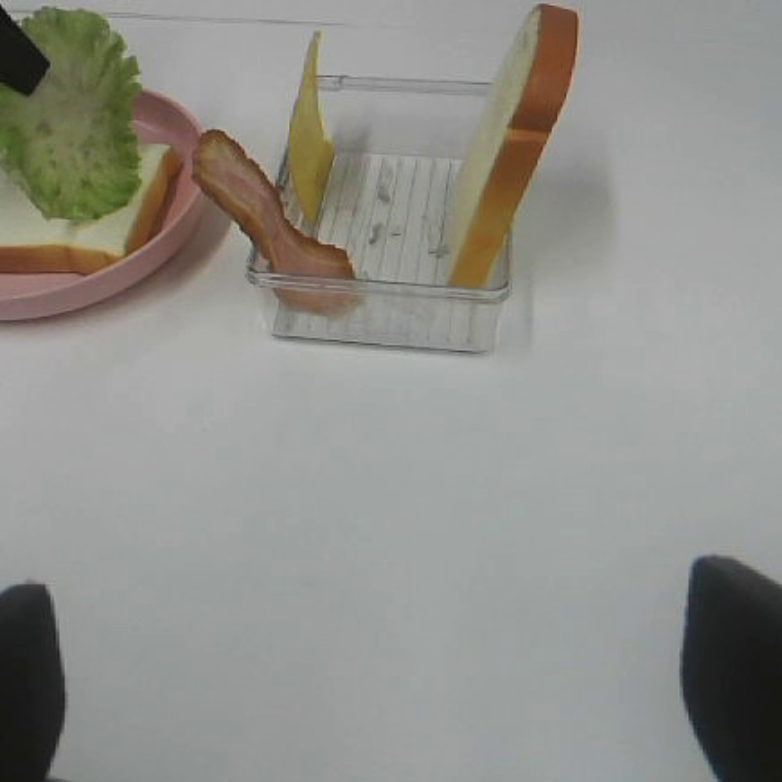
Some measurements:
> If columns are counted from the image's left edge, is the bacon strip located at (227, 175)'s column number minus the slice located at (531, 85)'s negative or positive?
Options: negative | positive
negative
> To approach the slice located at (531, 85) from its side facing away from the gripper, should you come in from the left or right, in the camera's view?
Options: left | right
right
